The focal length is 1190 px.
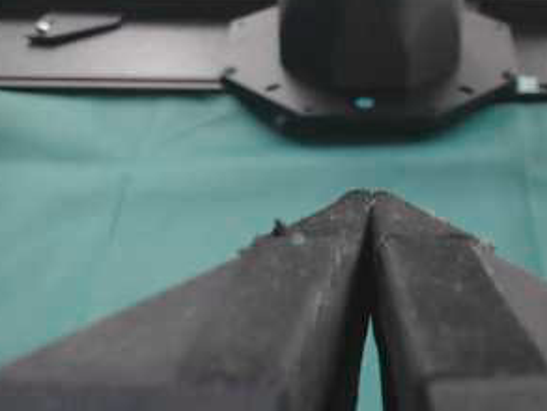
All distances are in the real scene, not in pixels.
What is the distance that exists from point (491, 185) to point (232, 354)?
60.6 centimetres

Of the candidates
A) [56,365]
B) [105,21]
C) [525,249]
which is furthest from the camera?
[105,21]

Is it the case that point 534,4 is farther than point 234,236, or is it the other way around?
point 534,4

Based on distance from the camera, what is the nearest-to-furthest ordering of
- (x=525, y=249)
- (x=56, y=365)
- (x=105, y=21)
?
1. (x=56, y=365)
2. (x=525, y=249)
3. (x=105, y=21)

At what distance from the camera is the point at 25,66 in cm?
79.5

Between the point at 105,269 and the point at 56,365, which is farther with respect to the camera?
the point at 105,269

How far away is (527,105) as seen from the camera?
73.5cm

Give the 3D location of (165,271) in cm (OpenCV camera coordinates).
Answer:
(-5.5, 3.3, 60.7)

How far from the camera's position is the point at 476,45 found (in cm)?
77.4

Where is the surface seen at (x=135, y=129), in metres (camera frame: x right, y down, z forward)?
(-0.083, -0.046, 0.722)

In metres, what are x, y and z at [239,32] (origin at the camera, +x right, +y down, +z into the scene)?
(-0.023, -0.116, 0.799)

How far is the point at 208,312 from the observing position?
73 millimetres

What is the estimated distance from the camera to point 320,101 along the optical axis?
0.715m

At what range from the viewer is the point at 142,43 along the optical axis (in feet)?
2.709

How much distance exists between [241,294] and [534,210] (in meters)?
0.580

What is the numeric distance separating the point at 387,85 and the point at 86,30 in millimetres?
240

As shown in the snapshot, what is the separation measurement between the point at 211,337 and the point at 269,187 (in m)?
0.600

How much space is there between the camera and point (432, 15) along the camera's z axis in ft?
2.332

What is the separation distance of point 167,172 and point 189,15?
8.23 inches

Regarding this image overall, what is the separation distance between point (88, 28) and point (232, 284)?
2.568ft

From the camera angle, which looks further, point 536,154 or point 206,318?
point 536,154

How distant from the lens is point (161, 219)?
0.646 m

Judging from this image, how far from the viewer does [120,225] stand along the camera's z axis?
2.103 ft
